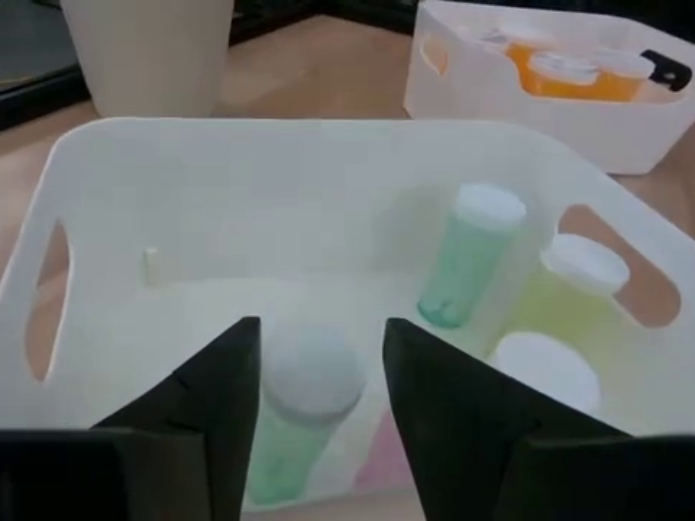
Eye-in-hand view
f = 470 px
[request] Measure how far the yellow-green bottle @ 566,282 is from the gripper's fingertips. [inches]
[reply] Measured from the fingertips, the yellow-green bottle @ 566,282 is 4.0 inches away.
